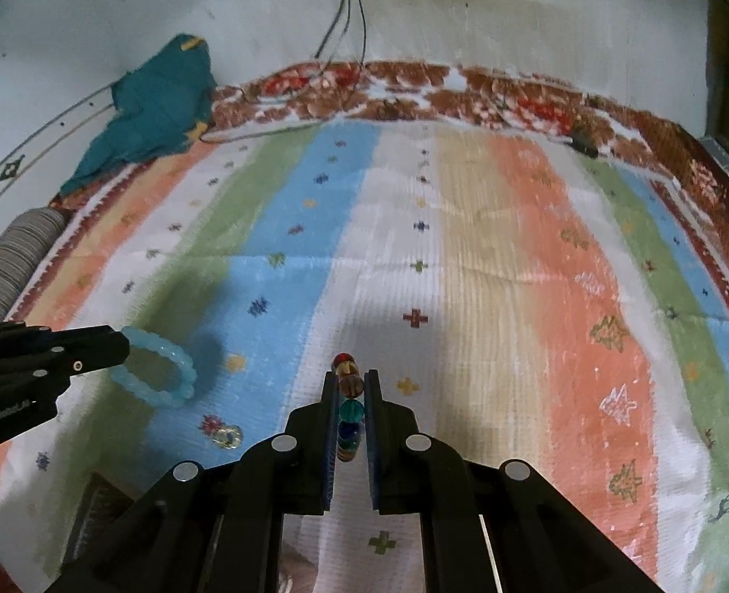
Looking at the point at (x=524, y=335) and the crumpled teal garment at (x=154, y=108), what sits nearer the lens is the point at (x=524, y=335).
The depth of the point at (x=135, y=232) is 39.1 cm.
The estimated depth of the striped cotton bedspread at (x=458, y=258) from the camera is 30.3 cm.
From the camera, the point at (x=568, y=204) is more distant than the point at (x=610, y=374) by 16.3 cm.
